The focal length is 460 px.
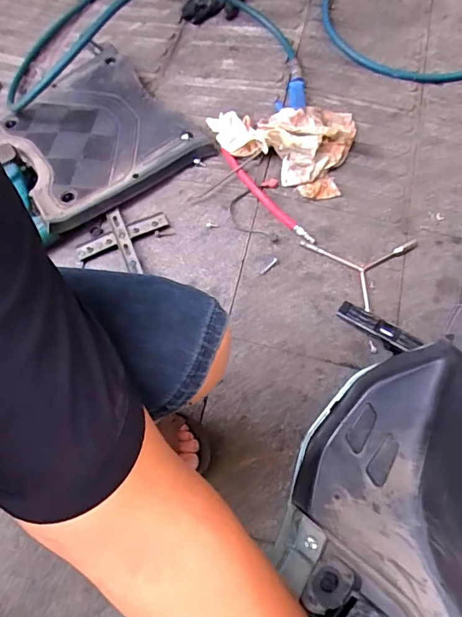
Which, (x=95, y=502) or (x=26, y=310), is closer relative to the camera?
(x=26, y=310)

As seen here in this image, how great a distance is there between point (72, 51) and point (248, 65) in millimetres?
428

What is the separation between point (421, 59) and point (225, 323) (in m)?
1.039

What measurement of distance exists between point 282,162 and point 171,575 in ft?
2.670

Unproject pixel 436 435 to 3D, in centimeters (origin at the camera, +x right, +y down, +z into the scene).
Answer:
(16.1, 9.9, 35.7)

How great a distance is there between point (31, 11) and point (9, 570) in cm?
124.8

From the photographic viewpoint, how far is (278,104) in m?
0.994

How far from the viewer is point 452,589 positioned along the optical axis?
33.3cm

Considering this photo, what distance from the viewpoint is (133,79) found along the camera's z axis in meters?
1.021

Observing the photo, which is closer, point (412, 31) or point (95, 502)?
point (95, 502)

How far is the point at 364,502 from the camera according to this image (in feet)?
1.190

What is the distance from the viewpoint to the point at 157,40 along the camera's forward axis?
107.3 cm

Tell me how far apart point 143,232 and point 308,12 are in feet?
2.334

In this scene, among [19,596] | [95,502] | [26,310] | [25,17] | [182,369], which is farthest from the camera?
[25,17]

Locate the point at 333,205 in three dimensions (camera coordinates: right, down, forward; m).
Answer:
(0.203, -0.204, 0.906)

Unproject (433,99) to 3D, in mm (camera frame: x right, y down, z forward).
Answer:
(450, -465, 1016)

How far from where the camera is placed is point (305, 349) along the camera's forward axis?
31.45 inches

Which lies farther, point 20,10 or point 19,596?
point 20,10

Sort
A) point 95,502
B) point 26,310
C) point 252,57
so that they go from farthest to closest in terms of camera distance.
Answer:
1. point 252,57
2. point 95,502
3. point 26,310

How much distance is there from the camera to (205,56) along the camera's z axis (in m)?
1.063

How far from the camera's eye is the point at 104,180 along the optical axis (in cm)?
90.4

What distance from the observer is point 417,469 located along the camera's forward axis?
36.0 cm

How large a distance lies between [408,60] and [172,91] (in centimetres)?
55.9
